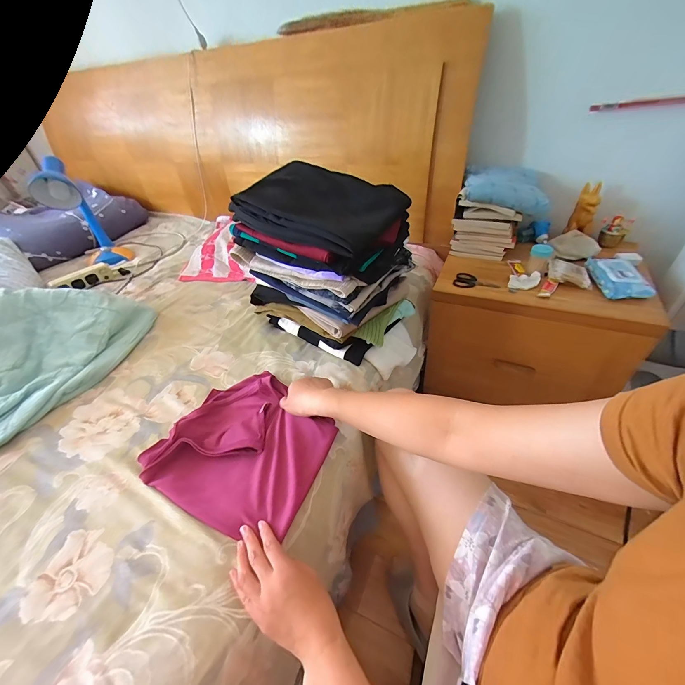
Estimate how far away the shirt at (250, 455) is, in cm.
55.2
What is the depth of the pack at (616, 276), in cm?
75.3
